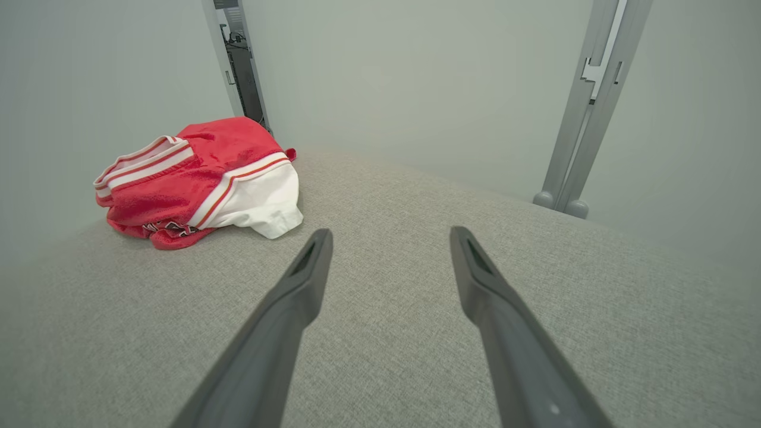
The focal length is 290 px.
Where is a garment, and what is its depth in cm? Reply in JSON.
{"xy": [195, 179], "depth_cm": 29.8}
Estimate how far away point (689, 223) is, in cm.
49.1
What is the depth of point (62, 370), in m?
0.20
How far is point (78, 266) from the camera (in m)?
0.29
